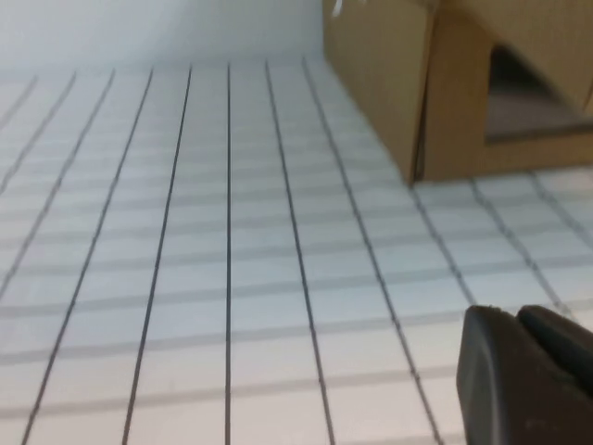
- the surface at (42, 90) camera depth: 600 mm
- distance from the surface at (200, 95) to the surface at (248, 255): 280 mm
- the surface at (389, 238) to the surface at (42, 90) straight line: 447 mm
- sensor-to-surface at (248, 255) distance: 328 mm
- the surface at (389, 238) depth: 332 mm
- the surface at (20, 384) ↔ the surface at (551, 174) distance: 338 mm
